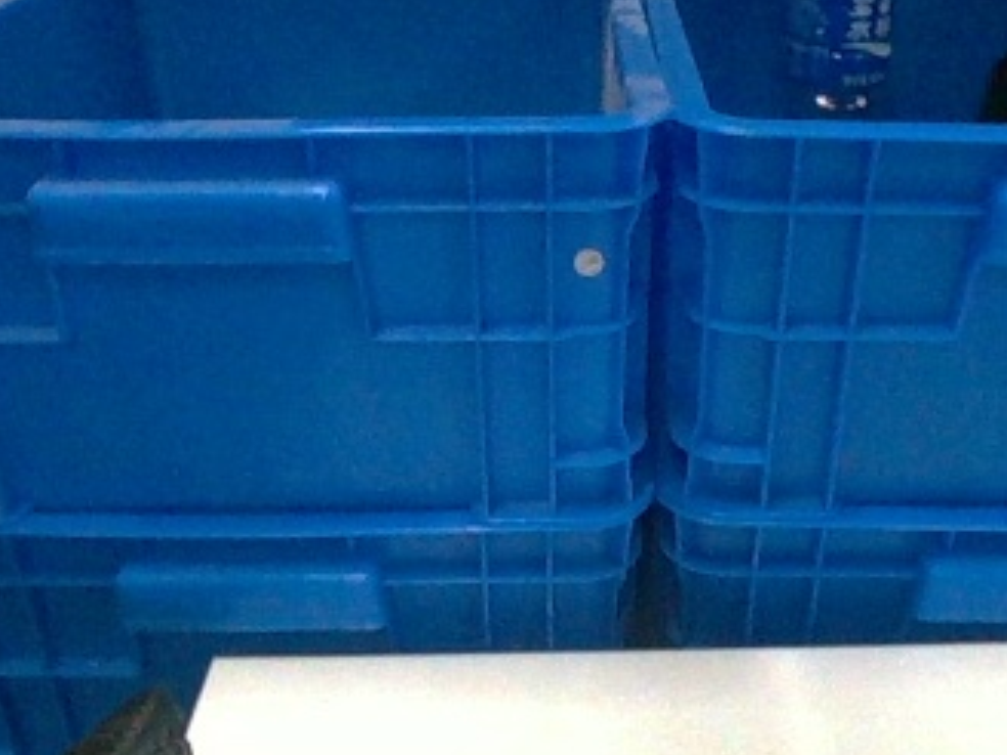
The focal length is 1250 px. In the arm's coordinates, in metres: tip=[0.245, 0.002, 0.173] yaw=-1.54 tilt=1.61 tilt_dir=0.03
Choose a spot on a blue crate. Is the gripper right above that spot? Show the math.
Blue crate: pixel (188, 228)
Where the gripper would land: below the image
Gap right in the image ≈ -0.141 m
Gap up in the image ≈ 0.309 m
Image right, in the arm's axes = (cos(yaw), sin(yaw)) = (cos(-1.54), sin(-1.54)) = (0.031, -1.000)
Image up, in the arm's axes = (-sin(yaw), cos(yaw)) = (1.000, 0.031)
Move = gap right × image right + gap up × image up = -0.141 × (0.031, -1.000) + 0.309 × (1.000, 0.031) = (0.305, 0.151) m
New position = tip + move = (0.245, 0.002) + (0.305, 0.151) = (0.550, 0.153) m
Length of the move = √(0.305² + 0.151²) = 0.340 m
Lined up (within 0.02 m)? 0.340 ≥ 0.02, so no
